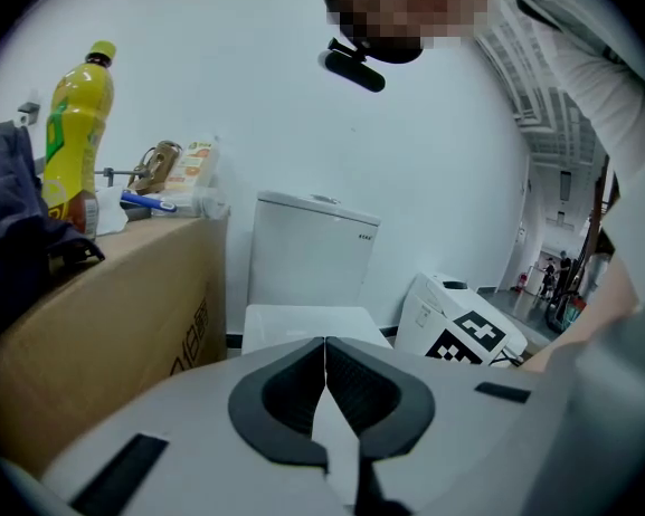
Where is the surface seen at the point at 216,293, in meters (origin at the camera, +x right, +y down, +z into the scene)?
(-0.323, 0.107, 0.460)

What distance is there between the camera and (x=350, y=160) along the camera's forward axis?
0.611 m

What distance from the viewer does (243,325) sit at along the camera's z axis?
2.271ft

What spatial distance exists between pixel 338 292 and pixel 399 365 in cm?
45.9

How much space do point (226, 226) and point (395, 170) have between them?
0.733 m

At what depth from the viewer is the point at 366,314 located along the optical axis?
49.6 centimetres

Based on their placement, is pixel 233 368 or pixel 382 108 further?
pixel 382 108

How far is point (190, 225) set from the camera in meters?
0.228

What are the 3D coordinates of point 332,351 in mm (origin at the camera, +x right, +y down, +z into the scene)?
(6, 56, 94)

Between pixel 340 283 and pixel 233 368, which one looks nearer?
pixel 233 368

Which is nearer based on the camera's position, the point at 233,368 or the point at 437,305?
the point at 233,368

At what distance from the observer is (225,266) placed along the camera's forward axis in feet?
1.897

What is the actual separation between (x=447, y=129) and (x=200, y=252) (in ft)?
4.174

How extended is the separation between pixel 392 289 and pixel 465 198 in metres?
0.805

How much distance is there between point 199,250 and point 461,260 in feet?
4.983

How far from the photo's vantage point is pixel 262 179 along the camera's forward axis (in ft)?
1.773

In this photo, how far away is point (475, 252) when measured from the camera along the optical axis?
113.0cm

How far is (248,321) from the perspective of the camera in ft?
1.169

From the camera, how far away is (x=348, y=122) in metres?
0.555

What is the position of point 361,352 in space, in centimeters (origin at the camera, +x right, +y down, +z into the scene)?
(2.1, 5.2, 8.4)

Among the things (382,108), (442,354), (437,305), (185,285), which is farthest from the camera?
(437,305)

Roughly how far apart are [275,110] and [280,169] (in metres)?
0.221

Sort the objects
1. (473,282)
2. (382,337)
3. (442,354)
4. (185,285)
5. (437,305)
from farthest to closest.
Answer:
(473,282) > (437,305) > (382,337) > (185,285) > (442,354)
